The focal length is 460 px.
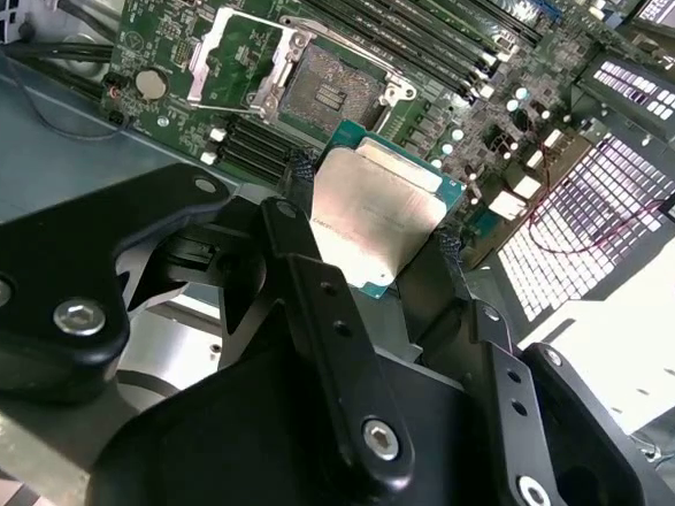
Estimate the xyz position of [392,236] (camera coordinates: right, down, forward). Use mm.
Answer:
(18, -6, 151)

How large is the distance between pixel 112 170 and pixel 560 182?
300 millimetres

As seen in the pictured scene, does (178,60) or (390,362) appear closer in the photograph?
(390,362)

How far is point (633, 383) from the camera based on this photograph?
0.520 metres

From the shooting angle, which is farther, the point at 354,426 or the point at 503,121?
the point at 503,121

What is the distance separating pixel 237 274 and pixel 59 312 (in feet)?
0.163

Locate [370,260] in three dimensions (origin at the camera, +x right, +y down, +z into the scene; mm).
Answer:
(11, 2, 155)

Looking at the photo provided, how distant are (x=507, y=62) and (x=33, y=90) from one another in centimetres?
32.2

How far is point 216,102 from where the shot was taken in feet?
1.050

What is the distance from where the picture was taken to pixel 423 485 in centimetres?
6.6

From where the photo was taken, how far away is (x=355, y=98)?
1.035 ft

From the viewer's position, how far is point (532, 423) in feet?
0.265

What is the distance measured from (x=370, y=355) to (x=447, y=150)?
0.282 m

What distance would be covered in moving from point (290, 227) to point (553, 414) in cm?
7.2

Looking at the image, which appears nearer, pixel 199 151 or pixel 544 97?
pixel 544 97

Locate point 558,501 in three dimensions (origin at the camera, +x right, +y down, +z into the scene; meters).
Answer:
(0.033, 0.037, 0.068)

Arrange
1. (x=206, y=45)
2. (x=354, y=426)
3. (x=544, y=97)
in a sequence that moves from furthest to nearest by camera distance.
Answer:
(x=544, y=97)
(x=206, y=45)
(x=354, y=426)

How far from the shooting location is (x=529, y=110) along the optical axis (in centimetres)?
32.0

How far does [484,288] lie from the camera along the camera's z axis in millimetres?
327

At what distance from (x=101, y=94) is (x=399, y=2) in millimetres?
220

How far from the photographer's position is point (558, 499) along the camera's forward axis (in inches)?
2.69

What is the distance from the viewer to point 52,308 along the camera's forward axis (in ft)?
0.200

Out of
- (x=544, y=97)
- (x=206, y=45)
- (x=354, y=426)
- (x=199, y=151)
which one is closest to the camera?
(x=354, y=426)
